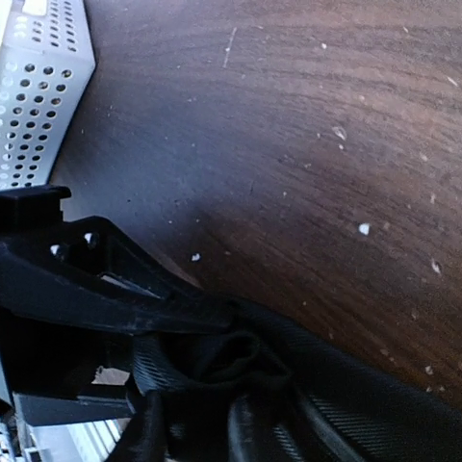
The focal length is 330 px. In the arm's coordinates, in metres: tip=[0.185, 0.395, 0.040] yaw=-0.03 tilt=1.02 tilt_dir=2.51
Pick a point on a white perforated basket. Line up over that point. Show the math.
White perforated basket: pixel (45, 64)
Spot straight below the gripper: (254, 383)
Offset right in the image ≈ -0.150 m
Offset up in the image ≈ 0.193 m
Image right, in the arm's axes = (cos(yaw), sin(yaw)) = (cos(-0.03), sin(-0.03)) = (1.000, -0.030)
Image up, in the arm's axes = (-sin(yaw), cos(yaw)) = (0.030, 1.000)
Move = offset right · image right + offset up · image up = -0.150 · (1.000, -0.030) + 0.193 · (0.030, 1.000) = (-0.144, 0.198) m
Target = tip + move = (0.185, 0.395) + (-0.144, 0.198) = (0.041, 0.593) m
Length of the move = √((-0.144)² + 0.198²) = 0.245 m
Lined up before moving (within 0.02 m)? 0.245 ≥ 0.02, so no
